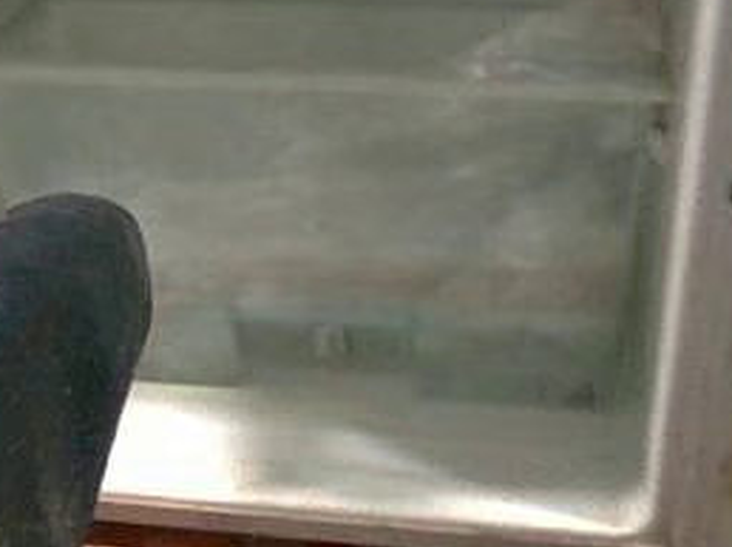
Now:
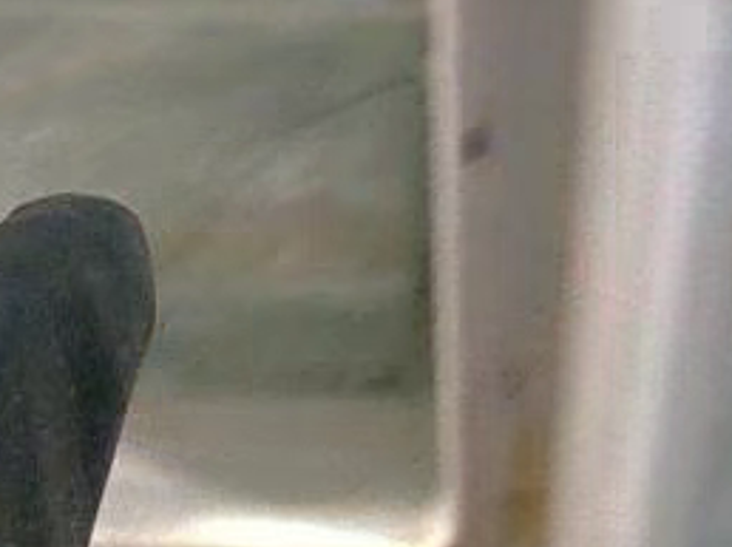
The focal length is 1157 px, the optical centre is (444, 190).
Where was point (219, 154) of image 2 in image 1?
[480, 204]
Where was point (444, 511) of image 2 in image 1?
[642, 498]
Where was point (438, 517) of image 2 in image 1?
[636, 503]
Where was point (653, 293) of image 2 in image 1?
out of view
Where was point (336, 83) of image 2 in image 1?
[580, 152]
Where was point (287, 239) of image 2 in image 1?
[523, 274]
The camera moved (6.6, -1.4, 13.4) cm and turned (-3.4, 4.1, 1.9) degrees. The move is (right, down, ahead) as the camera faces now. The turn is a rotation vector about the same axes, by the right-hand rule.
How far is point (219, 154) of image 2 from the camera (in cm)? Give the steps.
Match in image 1: (480, 204)
Lens distortion: small
With the camera's turn undone = (480, 204) rotated by (3.4, -4.1, -1.9) degrees = (396, 135)
Disparity in x = 396 − 219 = 177 px
Pixels from centre = 396 − 444 = -48 px
Depth = (focal length × move right − pixels from centre × move ahead) ÷ disparity = (1157 × 6.6 − (-48) × 13.4) ÷ 177 = (7636.2 − (-643.2)) ÷ 177 = 8279.4 ÷ 177 = 46.8 cm
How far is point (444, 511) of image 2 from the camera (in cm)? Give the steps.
Match in image 1: (642, 498)
Lens distortion: small
With the camera's turn undone = (642, 498) rotated by (3.4, -4.1, -1.9) degrees = (564, 418)
Disparity in x = 564 − 444 = 120 px
Pixels from centre = 564 − 444 = 120 px
Depth = (focal length × move right − pixels from centre × move ahead) ÷ disparity = (1157 × 6.6 − 120 × 13.4) ÷ 120 = (7636.2 − 1608) ÷ 120 = 6028.2 ÷ 120 = 50.2 cm
